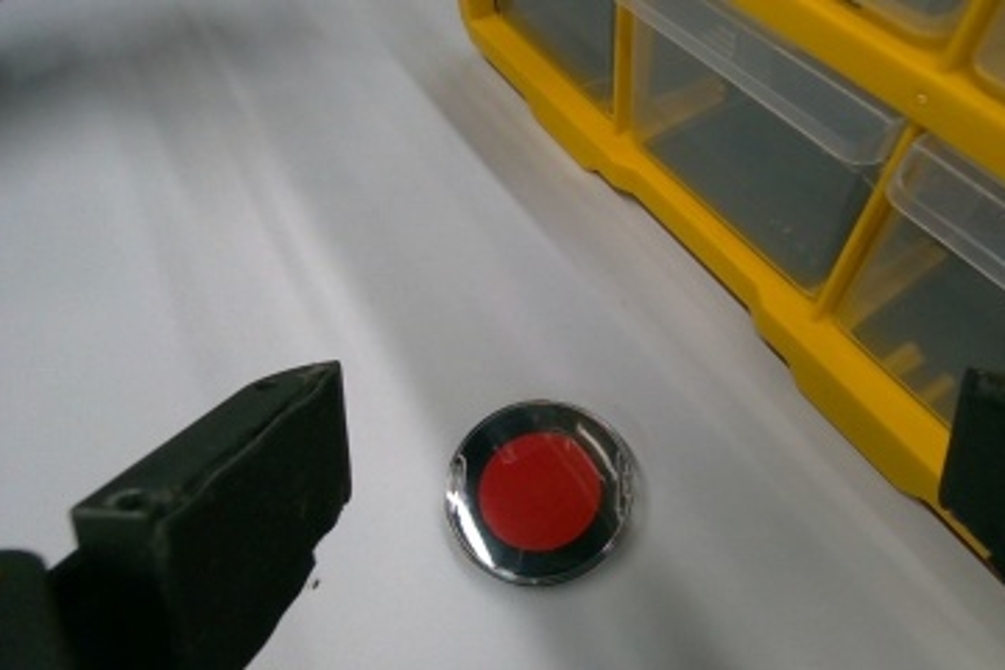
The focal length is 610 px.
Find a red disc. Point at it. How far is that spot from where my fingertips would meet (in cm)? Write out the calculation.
Where the fingertips would meet: at (630, 370), depth ≈ 11.2 cm
Red disc: at (542, 492), depth ≈ 20.0 cm
Ahead = object depth − fingertip depth = 20.0 − 11.2 = 8.8 cm
Right of the fingertips ≈ -2.2 cm
Down from the fingertips ≈ 4.6 cm
Distance = √(ahead² + right² + down²) = √(8.8² + (-2.2)² + 4.6²) = 10.2 cm
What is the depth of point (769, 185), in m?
0.21
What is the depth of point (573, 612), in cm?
18.7
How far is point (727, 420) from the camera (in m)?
0.22
